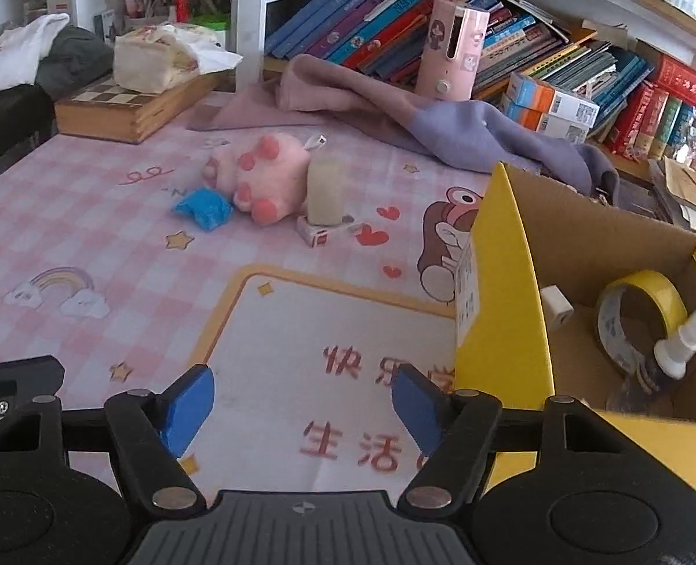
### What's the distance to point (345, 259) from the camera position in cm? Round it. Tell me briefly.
Approximately 38 centimetres.

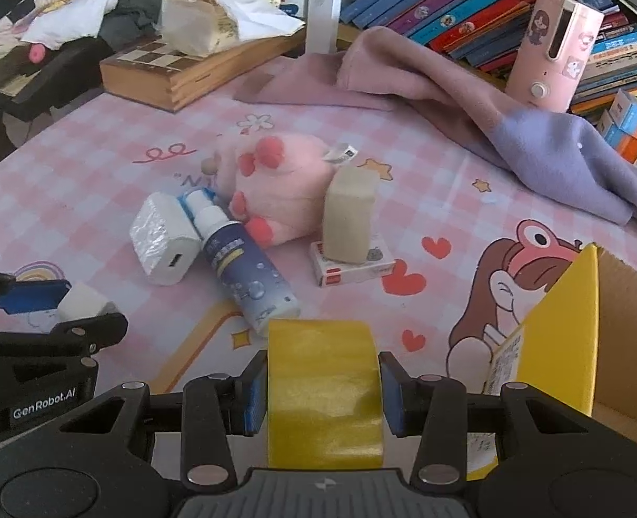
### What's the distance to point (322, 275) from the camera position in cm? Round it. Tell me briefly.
Approximately 27 centimetres.

